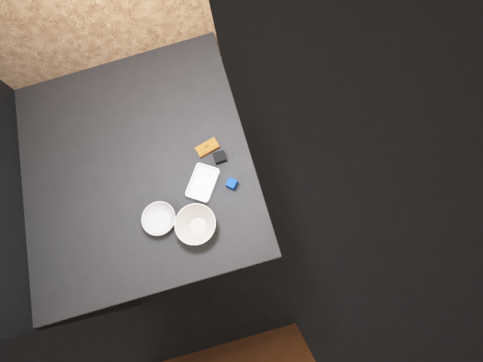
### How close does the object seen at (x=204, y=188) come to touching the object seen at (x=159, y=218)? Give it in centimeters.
6.0

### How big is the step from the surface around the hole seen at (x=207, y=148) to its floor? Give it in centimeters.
0.5

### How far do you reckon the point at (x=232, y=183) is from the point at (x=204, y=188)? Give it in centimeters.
10.2

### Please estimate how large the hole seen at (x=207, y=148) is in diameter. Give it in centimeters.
2.1

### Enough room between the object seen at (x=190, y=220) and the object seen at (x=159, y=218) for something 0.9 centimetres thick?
yes

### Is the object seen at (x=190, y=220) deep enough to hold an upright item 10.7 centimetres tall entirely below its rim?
no

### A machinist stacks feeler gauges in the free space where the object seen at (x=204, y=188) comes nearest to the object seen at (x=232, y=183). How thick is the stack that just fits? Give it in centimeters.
3.8

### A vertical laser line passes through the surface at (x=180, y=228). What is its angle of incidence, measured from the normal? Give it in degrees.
56

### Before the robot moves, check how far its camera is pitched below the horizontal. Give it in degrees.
73

